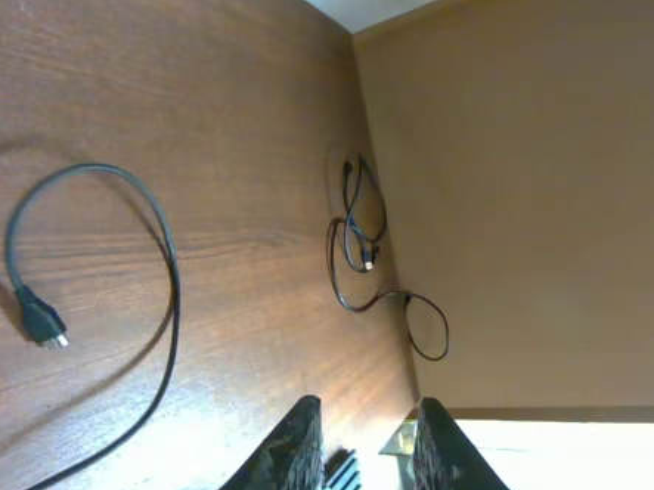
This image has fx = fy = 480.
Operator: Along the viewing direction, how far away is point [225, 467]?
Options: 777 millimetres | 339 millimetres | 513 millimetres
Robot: 513 millimetres
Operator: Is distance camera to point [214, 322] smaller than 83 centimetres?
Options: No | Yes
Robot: Yes
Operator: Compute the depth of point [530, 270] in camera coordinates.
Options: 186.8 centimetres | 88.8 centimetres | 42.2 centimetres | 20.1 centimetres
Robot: 88.8 centimetres
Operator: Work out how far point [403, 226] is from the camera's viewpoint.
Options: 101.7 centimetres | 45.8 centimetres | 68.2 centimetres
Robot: 101.7 centimetres
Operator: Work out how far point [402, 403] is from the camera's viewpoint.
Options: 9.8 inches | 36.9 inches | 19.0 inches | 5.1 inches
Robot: 36.9 inches
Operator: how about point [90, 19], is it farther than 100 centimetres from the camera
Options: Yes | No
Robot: No
